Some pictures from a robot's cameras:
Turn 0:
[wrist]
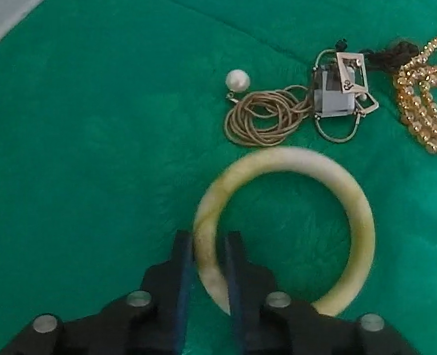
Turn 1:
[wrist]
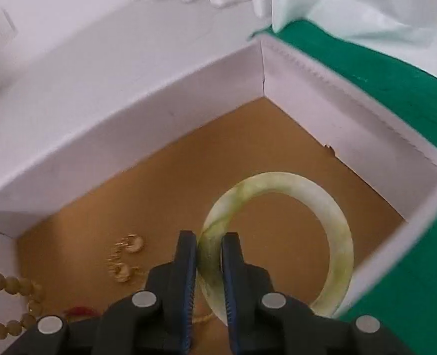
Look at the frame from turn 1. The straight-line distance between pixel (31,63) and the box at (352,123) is eighty-seven centimetres.
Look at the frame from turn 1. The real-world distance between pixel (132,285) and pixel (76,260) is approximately nine centimetres.
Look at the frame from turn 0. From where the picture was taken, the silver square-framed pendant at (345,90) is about thirteen centimetres away.
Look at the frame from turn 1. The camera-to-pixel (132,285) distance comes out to thirty-one centimetres.
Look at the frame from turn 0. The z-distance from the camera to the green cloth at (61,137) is fourteen centimetres.
